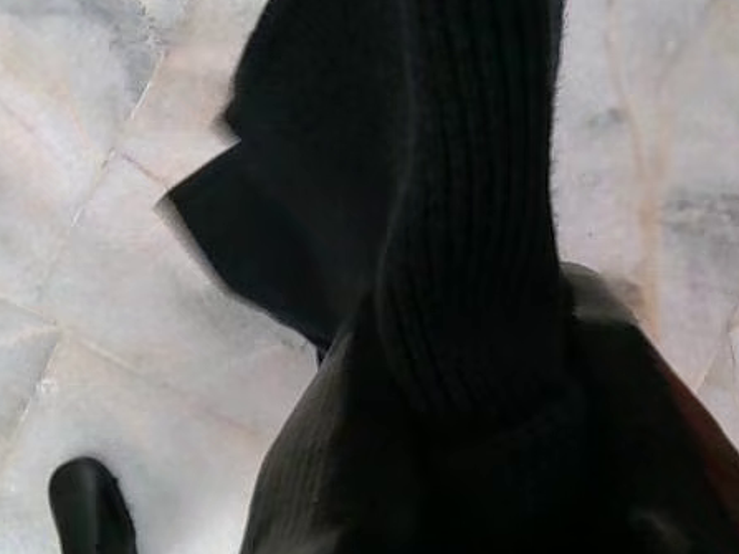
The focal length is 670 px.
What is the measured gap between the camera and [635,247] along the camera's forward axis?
0.690m

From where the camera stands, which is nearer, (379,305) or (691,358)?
(379,305)

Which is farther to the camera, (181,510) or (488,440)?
(181,510)

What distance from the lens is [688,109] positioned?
69.0 cm

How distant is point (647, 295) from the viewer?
0.690 meters

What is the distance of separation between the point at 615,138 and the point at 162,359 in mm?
525

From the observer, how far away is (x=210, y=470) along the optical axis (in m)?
0.680

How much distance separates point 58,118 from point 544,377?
0.753 metres

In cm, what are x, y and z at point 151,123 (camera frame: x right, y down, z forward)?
(-22.8, -16.1, 70.1)

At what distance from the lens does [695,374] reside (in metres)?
0.684

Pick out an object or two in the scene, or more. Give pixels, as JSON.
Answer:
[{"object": "garment", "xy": [472, 215]}]

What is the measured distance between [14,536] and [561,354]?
0.782m

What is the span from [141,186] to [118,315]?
13.6 centimetres

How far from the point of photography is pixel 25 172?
709 millimetres

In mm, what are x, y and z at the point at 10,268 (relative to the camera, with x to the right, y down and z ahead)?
(-375, -9, 707)

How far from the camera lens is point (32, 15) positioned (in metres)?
0.712

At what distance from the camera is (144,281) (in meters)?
0.697
